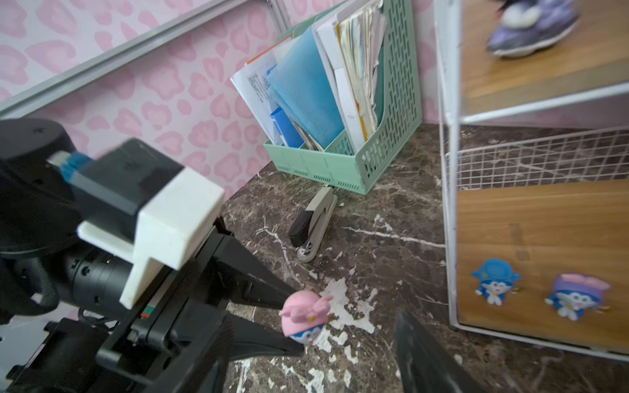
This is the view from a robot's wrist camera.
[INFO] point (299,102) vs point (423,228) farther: point (299,102)
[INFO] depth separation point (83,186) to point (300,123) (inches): 14.8
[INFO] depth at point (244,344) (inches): 5.1
